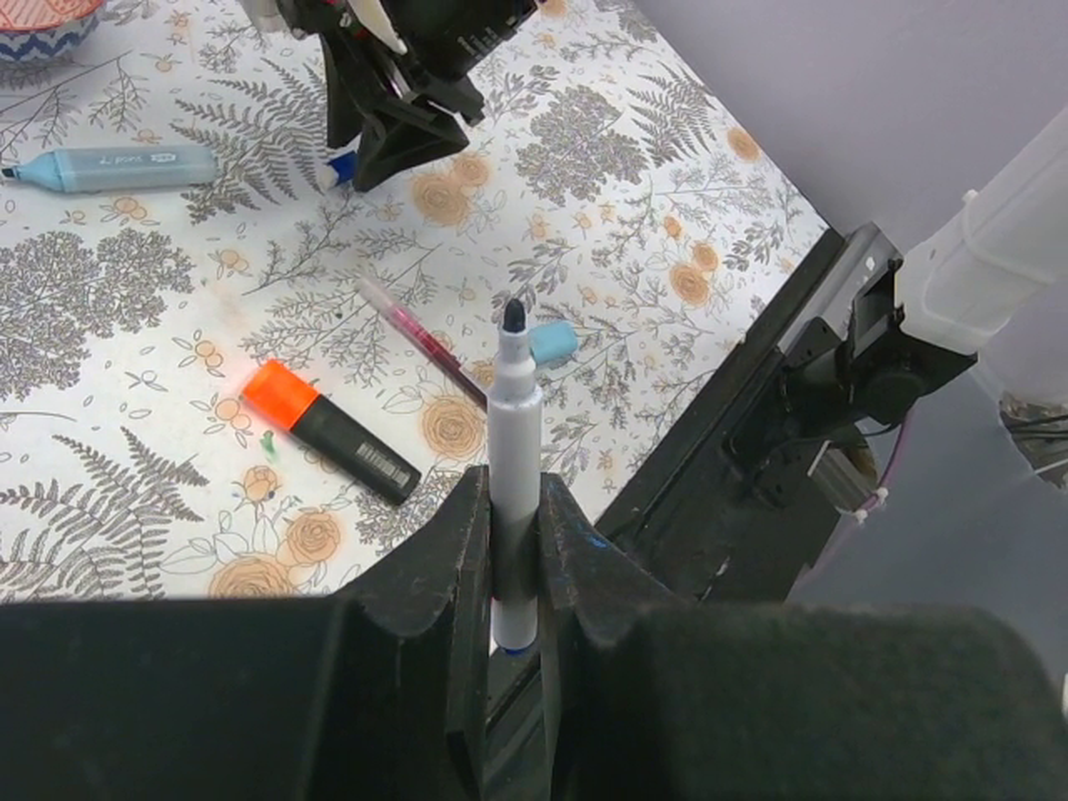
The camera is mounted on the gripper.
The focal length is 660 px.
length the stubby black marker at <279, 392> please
10.3 centimeters
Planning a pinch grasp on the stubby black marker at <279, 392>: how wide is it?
2.5 centimeters
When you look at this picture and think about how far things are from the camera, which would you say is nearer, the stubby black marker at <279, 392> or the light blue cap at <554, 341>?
the stubby black marker
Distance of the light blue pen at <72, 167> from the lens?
34.4 centimeters
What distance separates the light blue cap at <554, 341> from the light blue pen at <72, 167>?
29.0 centimeters
